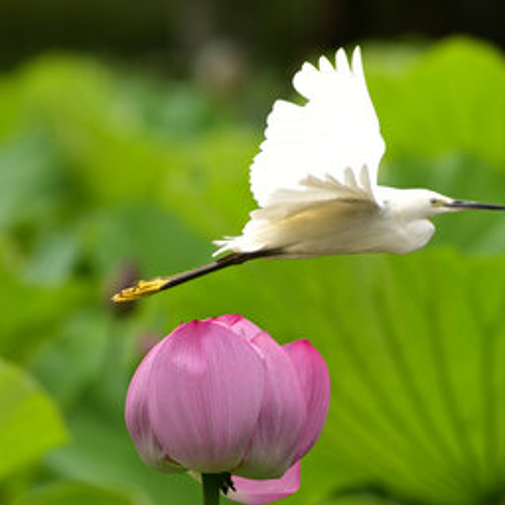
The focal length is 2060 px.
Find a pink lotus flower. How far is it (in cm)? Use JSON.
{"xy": [229, 405], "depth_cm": 144.6}
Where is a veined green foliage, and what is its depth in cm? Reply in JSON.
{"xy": [454, 360], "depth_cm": 233.2}
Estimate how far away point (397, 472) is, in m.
2.386
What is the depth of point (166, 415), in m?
1.459
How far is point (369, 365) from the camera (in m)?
2.342
